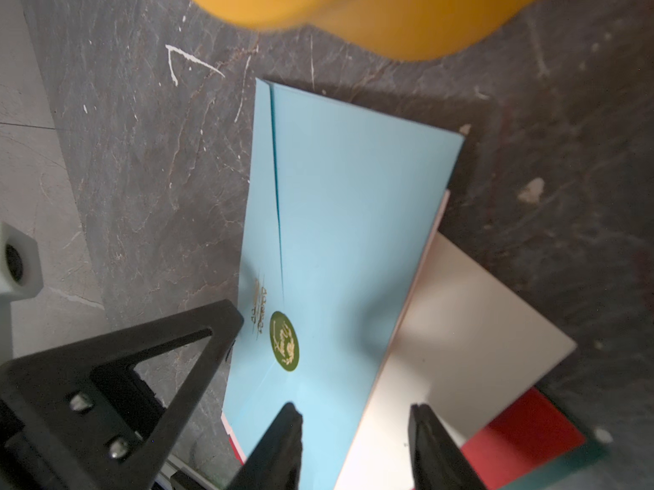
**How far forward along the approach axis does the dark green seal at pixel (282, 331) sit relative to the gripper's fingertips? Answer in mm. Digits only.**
63

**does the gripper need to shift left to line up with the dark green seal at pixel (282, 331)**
Yes.

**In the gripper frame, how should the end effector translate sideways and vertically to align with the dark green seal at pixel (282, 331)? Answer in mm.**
left: 45 / down: 21

